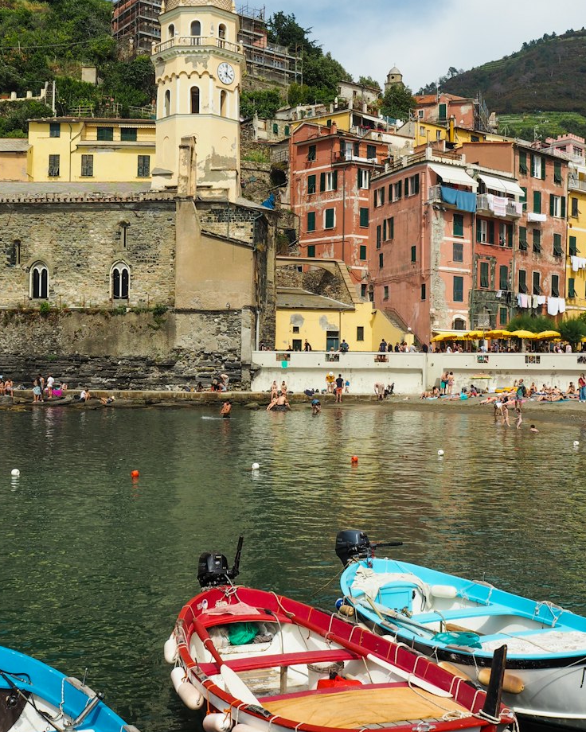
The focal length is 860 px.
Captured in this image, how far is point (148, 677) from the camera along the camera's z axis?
10160 millimetres

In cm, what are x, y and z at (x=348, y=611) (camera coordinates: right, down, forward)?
(67, 296, 1040)

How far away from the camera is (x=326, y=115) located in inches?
3075

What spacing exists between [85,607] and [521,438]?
25371 millimetres

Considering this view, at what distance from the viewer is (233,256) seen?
174ft

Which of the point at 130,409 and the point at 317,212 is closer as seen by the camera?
the point at 130,409

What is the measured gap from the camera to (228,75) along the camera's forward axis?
5703cm

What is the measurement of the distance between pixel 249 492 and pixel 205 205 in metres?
34.9

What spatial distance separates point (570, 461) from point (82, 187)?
40199 mm

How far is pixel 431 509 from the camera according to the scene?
20073mm

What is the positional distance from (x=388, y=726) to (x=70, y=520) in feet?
43.1

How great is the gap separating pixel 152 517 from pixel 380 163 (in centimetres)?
5436

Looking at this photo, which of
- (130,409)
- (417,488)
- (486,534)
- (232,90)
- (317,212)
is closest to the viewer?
(486,534)

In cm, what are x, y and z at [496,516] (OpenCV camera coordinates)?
(458, 340, 1934)

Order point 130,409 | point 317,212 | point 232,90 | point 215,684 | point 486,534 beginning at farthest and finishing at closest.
point 317,212 → point 232,90 → point 130,409 → point 486,534 → point 215,684

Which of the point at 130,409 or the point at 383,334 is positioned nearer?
the point at 130,409

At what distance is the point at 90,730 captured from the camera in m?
6.91

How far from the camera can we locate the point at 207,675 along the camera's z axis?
829 centimetres

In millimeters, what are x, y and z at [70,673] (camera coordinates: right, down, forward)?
(-2596, 3592, 10125)

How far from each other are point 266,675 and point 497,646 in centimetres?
244

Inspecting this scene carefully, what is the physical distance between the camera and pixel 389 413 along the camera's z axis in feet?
148

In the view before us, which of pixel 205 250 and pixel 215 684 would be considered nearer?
pixel 215 684

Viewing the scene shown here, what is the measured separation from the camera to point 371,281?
65518 mm
